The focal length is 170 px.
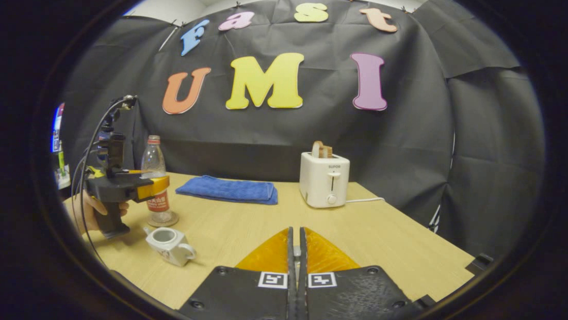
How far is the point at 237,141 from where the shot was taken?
77.9 centimetres

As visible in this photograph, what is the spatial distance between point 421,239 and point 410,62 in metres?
0.86

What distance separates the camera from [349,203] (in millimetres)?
527

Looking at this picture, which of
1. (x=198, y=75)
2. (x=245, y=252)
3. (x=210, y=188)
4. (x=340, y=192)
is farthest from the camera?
(x=198, y=75)

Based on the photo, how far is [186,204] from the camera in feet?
1.54

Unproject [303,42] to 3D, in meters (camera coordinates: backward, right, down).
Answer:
(-0.662, 0.084, -0.678)

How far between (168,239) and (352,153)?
728 millimetres

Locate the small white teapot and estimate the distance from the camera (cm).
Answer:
[169,244], 18.2 cm

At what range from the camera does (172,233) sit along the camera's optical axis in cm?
21.6

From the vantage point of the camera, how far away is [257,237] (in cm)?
33.5

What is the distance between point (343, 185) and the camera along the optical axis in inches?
18.95

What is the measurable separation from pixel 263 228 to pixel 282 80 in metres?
0.68

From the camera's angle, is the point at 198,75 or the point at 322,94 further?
the point at 198,75

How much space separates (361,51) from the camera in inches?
23.54

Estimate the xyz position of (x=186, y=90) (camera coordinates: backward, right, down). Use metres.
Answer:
(-0.797, -0.573, -0.467)

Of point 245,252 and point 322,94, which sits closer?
point 245,252

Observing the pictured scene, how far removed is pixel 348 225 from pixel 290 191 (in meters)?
0.32

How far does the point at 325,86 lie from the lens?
0.67 meters
